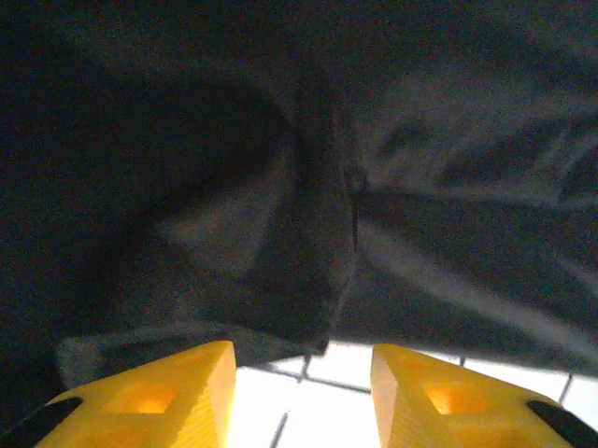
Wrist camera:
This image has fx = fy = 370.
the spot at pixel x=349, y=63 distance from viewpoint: 17.1 centimeters
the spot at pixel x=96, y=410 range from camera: 6.0 centimeters
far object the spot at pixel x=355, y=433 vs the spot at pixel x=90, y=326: the spot at pixel x=355, y=433
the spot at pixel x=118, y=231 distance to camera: 15.1 centimeters
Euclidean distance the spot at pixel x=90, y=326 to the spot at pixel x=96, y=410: 10.4 centimeters
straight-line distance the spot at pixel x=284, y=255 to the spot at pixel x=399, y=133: 8.3 centimeters
